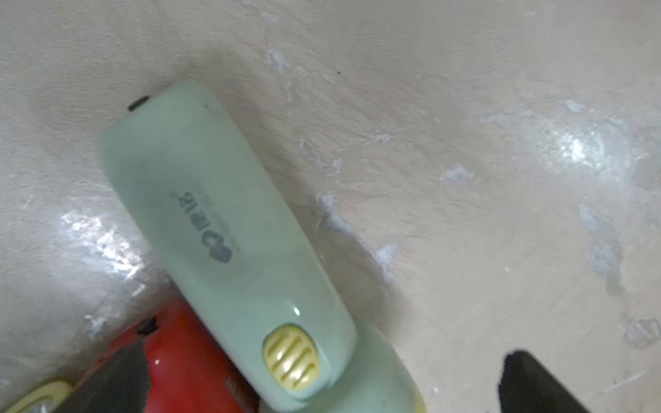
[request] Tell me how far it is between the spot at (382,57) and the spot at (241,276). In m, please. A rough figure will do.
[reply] That's roughly 0.08 metres.
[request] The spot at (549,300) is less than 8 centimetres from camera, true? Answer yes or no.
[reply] no
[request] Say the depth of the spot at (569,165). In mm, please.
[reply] Somewhere near 168 millimetres.
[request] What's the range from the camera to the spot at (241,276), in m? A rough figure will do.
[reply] Roughly 0.12 metres.
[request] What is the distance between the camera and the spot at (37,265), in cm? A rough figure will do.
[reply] 14 centimetres.
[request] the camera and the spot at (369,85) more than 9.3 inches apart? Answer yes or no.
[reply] no
